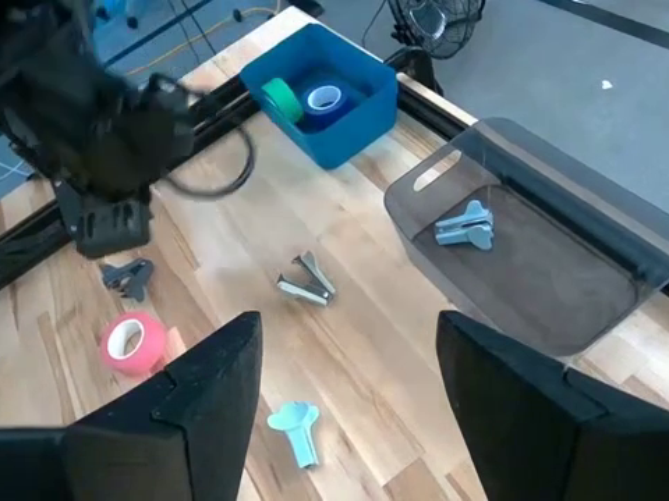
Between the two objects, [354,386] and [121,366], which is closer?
[354,386]

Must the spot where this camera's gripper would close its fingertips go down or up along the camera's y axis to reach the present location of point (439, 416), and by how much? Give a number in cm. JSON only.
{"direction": "down", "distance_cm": 11.6}

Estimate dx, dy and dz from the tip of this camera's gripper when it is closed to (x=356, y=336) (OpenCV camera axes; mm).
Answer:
(14, 61, 314)

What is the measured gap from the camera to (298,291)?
44.4 cm

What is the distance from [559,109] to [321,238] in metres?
1.444

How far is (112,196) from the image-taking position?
0.341 metres

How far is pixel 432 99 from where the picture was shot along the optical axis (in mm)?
552

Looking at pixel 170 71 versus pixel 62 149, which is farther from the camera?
pixel 170 71

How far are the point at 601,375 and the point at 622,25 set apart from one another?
6.167 ft

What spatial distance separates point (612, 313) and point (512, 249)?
0.316ft

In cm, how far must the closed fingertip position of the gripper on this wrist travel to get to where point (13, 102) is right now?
27.6

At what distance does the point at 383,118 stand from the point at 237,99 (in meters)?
0.232

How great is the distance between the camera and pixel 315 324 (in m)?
0.440

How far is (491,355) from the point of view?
82 mm

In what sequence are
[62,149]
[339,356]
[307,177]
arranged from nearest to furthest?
1. [62,149]
2. [339,356]
3. [307,177]

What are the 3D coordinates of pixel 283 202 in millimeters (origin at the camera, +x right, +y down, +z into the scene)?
(-61, -57, 534)

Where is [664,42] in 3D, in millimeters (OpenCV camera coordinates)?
(1154, -733, 1641)

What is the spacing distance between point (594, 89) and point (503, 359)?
1.854 meters

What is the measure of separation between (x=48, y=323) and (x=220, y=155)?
300mm

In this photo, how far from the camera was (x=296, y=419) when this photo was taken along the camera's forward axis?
0.372 meters

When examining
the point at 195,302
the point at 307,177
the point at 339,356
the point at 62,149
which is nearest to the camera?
the point at 62,149

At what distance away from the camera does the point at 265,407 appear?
0.409m

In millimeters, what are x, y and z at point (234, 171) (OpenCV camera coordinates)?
(-130, -102, 583)

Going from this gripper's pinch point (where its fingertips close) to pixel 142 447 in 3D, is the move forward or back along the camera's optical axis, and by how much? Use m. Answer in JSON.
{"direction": "back", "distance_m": 0.063}

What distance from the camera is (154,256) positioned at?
1.772ft

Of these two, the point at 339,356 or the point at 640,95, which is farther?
the point at 640,95

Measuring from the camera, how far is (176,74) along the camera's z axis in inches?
93.79
